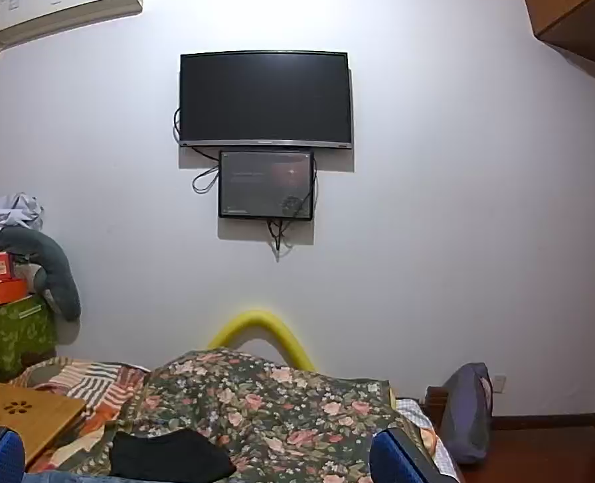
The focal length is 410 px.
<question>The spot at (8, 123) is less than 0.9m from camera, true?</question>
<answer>no</answer>
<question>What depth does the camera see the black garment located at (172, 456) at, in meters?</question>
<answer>about 0.693m</answer>
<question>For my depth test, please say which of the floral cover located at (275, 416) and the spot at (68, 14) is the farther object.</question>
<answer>the spot at (68, 14)</answer>
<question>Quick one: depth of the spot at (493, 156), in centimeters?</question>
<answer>about 178.8cm</answer>
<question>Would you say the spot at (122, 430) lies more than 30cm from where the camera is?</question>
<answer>yes</answer>
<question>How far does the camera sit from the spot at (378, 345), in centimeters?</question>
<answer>about 183.5cm</answer>
